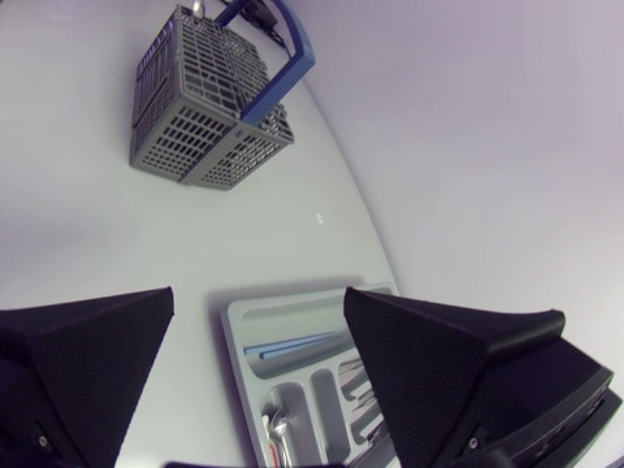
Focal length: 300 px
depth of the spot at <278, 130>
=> roughly 30.4 cm
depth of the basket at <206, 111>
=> roughly 23.1 cm
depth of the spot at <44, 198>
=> roughly 17.7 cm
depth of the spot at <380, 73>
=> roughly 76.5 cm
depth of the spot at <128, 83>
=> roughly 30.6 cm
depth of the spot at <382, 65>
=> roughly 75.9 cm
